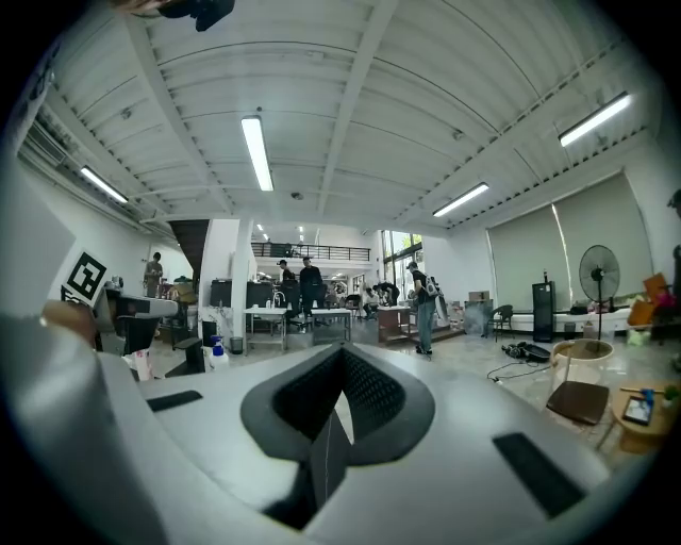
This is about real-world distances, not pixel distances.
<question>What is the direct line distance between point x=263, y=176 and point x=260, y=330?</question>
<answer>9.6ft</answer>
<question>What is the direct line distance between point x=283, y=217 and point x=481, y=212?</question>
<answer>16.1ft</answer>
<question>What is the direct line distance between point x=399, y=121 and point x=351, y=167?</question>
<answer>3.3ft</answer>
